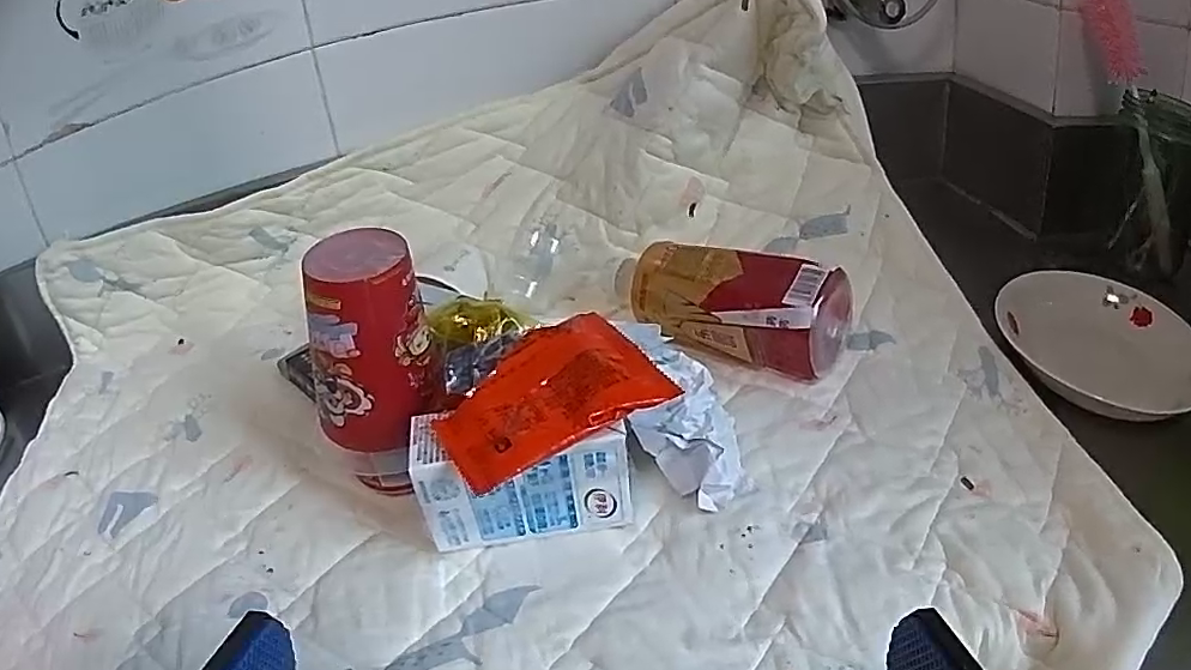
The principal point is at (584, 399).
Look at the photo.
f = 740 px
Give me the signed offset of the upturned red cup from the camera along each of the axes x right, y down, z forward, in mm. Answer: (-109, -30, 359)
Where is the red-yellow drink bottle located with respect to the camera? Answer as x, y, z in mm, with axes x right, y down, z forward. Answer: (98, -62, 445)
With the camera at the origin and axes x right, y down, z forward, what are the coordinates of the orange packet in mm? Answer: (-13, -6, 356)
